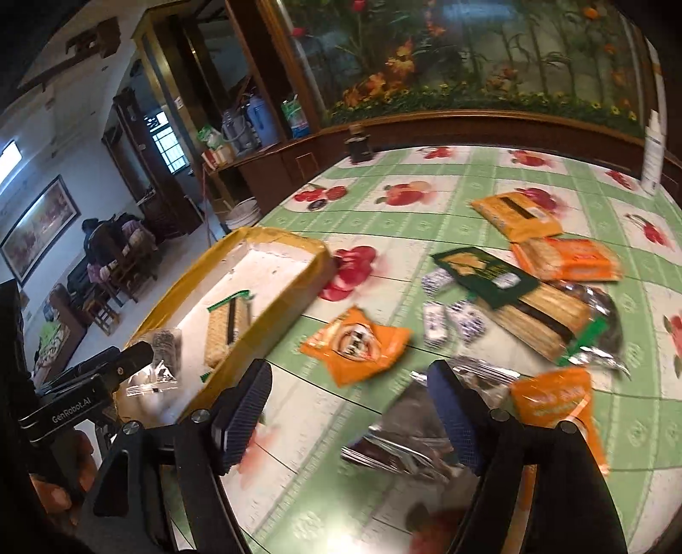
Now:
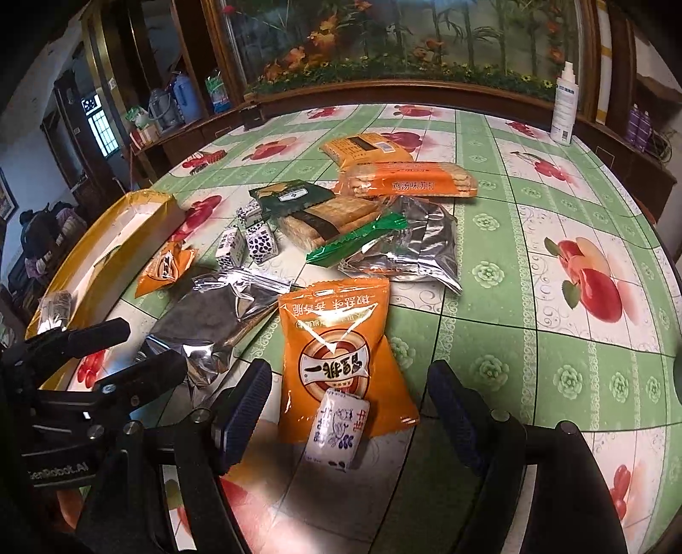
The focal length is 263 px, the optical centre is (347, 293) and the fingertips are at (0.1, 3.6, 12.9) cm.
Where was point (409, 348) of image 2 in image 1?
[597, 422]
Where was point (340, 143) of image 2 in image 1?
[496, 204]
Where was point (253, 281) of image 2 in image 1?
[478, 372]
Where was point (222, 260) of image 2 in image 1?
[434, 343]
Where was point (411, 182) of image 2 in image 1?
[585, 269]
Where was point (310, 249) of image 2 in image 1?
[552, 351]
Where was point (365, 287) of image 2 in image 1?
[578, 378]
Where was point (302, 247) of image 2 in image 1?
[524, 340]
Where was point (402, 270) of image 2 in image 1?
[598, 362]
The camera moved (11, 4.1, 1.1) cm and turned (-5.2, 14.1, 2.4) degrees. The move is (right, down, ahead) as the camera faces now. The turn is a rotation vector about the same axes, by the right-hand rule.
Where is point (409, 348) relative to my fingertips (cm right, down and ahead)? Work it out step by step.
Match in image 1: (597, 422)
Lens distortion: too large to triangulate
Depth ≈ 13.2 cm
Right of the camera ≈ 3.2 cm
Down from the camera ≈ 2.9 cm
From the fingertips = (right, down, depth) − fingertips = (3.2, 2.9, 13.2) − (0.1, 3.6, 12.9) = (3.1, -0.7, 0.3) cm
Is that point where the fingertips would close? maybe
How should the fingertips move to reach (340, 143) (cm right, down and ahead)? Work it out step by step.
Match in image 1: (496, 204)
Lens distortion: too large to triangulate
Depth ≈ 27.3 cm
Right of the camera ≈ -0.9 cm
Down from the camera ≈ -17.6 cm
From the fingertips = (right, down, depth) − fingertips = (-0.9, -17.6, 27.3) − (0.1, 3.6, 12.9) = (-1.0, -21.2, 14.4) cm
Is that point where the fingertips would close? no
